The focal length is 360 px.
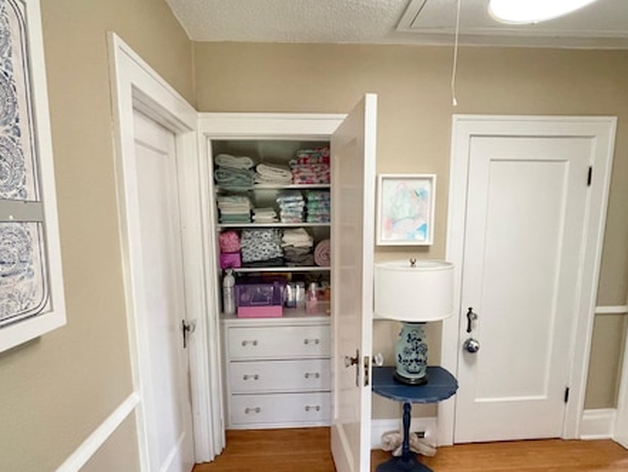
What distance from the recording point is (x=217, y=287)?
7.04ft

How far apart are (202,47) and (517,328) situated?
95.4 inches

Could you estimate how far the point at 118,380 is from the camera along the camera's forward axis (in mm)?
1116

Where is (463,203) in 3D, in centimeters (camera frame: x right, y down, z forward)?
(86, -17, 211)

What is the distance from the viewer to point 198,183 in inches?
79.7

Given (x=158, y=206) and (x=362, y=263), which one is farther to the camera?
(x=158, y=206)

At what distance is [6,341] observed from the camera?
2.26 ft

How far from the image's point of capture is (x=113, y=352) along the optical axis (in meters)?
1.09

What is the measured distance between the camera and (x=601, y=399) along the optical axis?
2.22 metres

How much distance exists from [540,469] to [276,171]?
2384 millimetres

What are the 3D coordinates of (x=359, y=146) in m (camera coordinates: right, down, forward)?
(0.18, -0.33, 1.43)

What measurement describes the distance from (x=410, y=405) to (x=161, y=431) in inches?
53.3

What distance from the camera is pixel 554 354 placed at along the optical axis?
2.18 meters

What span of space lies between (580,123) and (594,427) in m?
1.90

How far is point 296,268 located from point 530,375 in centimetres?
164

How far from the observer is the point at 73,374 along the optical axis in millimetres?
901

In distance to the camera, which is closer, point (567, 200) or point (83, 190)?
point (83, 190)

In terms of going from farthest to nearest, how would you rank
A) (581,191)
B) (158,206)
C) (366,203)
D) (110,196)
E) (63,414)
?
(581,191) → (158,206) → (366,203) → (110,196) → (63,414)

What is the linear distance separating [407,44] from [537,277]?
1.54 meters

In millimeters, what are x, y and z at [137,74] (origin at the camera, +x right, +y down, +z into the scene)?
(-593, -531, 1309)

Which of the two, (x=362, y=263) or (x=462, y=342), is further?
(x=462, y=342)

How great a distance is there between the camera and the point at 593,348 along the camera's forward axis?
7.19 ft

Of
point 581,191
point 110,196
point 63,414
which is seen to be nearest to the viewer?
point 63,414
